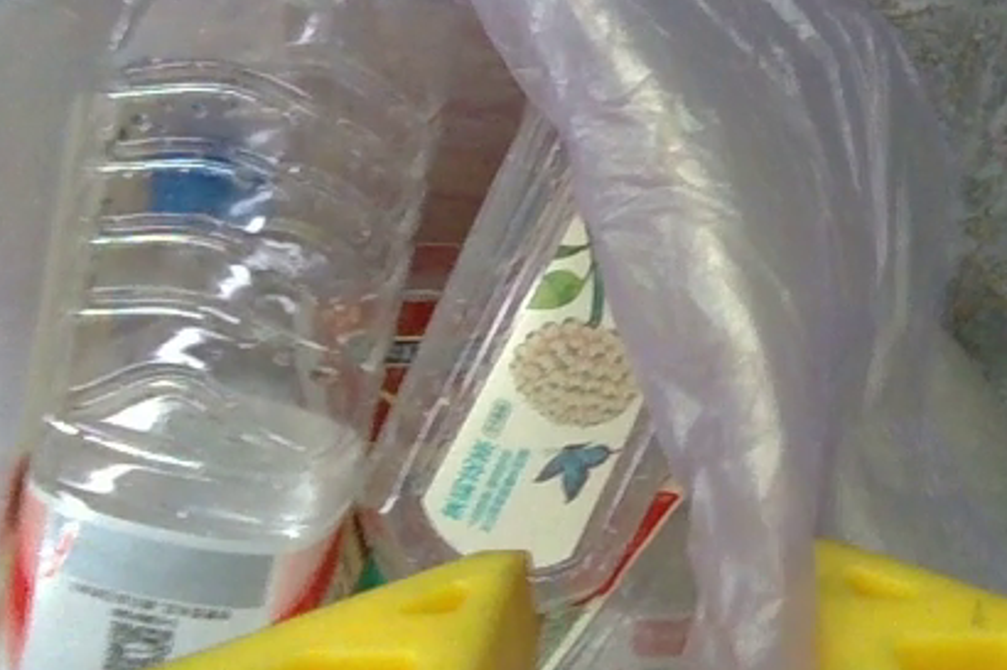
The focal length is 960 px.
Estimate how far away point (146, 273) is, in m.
0.179
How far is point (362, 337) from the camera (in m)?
0.190
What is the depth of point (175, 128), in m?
0.175
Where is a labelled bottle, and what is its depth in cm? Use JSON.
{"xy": [254, 141], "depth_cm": 17.8}
